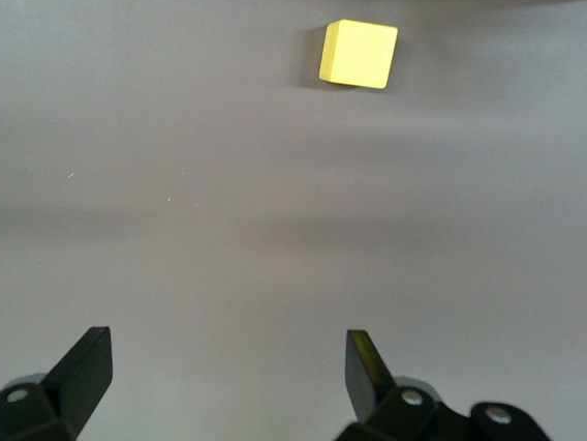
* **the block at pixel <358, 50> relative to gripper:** 9.4 cm to the right, 15.8 cm up, 18.4 cm forward
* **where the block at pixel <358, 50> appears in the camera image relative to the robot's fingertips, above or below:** above
